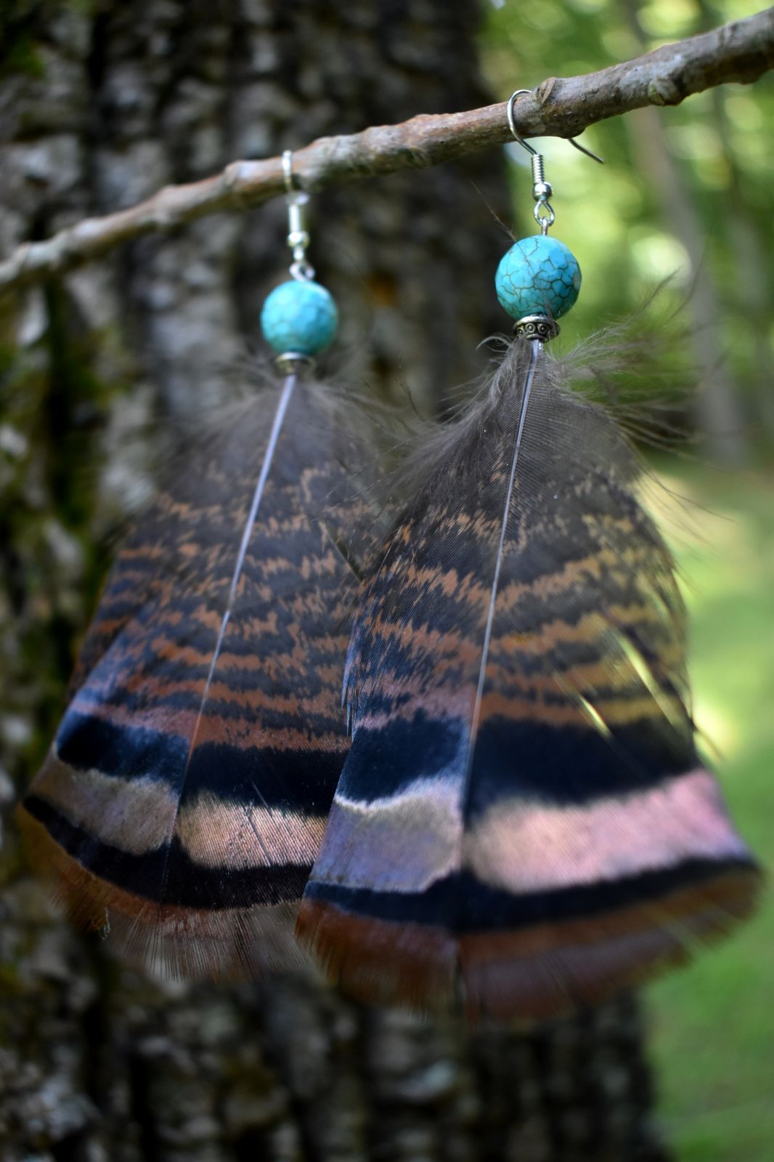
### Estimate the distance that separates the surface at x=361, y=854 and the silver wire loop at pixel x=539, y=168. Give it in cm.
9.0

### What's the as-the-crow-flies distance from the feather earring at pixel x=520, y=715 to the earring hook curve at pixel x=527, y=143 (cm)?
7.2

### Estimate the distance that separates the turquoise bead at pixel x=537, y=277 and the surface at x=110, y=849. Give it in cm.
8.9

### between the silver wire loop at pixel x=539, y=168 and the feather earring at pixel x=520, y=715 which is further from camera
silver wire loop

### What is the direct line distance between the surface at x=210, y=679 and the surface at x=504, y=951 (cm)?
5.6

